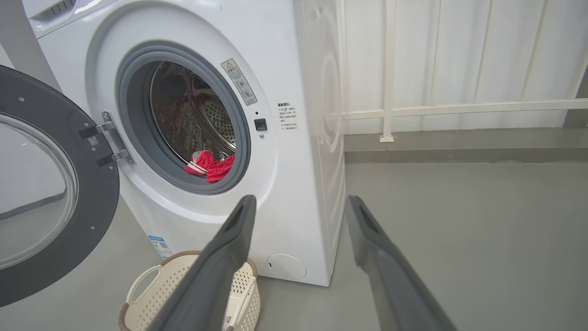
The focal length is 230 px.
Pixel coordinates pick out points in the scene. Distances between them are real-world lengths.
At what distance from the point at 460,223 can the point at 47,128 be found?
3.549 ft

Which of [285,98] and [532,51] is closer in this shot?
[285,98]

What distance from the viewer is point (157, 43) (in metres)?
0.398

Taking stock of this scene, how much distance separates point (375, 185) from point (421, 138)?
1.289 feet

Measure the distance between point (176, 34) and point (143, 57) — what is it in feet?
0.308

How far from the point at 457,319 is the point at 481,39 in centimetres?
100.1

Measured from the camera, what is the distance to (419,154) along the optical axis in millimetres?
1022

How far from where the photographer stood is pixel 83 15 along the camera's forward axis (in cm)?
39.9

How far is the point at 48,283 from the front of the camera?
434 millimetres

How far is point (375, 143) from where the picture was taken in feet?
3.630

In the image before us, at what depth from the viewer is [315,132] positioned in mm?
410

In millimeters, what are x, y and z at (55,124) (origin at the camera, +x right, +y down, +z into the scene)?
(-476, -79, 434)

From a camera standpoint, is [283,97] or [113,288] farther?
[113,288]

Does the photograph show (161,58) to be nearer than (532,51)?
Yes

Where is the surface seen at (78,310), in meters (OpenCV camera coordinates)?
(-0.630, 0.431, 0.628)

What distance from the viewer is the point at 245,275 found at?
0.549m

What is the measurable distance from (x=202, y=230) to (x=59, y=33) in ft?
1.734

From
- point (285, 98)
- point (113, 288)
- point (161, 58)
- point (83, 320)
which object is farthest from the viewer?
point (113, 288)

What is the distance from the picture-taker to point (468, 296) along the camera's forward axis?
1.651 ft

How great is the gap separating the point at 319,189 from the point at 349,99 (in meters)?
0.774

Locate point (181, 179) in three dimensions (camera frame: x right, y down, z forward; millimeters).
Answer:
(-281, 40, 568)

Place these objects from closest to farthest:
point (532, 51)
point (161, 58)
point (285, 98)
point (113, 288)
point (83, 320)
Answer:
point (285, 98), point (161, 58), point (83, 320), point (113, 288), point (532, 51)

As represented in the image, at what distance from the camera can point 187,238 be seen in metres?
0.638
